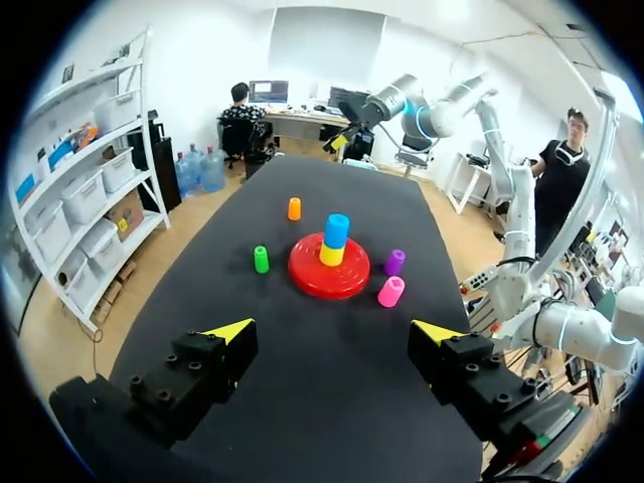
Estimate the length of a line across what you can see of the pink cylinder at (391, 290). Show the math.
Actual span ≈ 6.1 cm
Endpoints: (383, 305), (399, 278)
Apparent span = √((399 − 383)² + (305 − 278)²) = 31 px
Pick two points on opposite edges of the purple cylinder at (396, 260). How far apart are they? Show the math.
Actual span ≈ 5.8 cm
Endpoints: (389, 274), (401, 251)
Apparent span = √((401 − 389)² + (274 − 251)²) = 26 px
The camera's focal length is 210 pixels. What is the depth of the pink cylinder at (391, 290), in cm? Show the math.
Depth = focal length × actual span / apparent span = 210 × 6.1 / 31 = 41.3 cm
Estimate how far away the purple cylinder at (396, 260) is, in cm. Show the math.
Depth = focal length × actual span / apparent span = 210 × 5.8 / 26 = 46.8 cm
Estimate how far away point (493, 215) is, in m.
2.356
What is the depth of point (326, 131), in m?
2.465
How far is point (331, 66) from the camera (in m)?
2.124
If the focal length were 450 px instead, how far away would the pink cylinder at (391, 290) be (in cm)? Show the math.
Depth = focal length × actual span / apparent span = 450 × 6.1 / 31 = 88.5 cm
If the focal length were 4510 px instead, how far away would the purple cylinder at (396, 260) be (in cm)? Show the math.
Depth = focal length × actual span / apparent span = 4510 × 5.8 / 26 = 1006.1 cm
